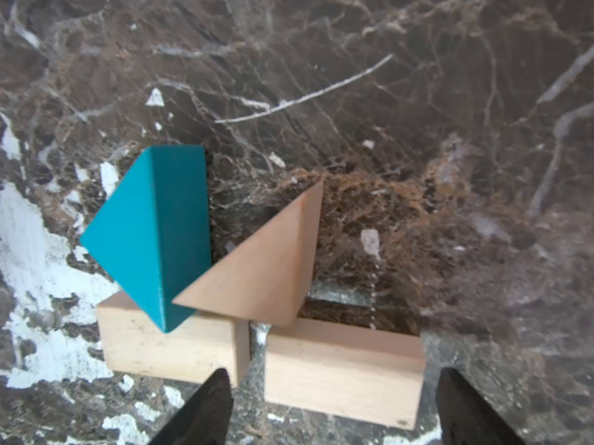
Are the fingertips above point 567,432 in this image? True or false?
true
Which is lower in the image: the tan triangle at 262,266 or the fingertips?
the fingertips
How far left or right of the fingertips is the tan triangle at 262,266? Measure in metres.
left: 0.022 m
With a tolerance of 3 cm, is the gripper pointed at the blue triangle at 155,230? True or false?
false
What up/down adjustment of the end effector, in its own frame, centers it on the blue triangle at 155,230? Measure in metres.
up: 0.045 m
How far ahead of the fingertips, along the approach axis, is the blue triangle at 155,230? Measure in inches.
~0.7 in
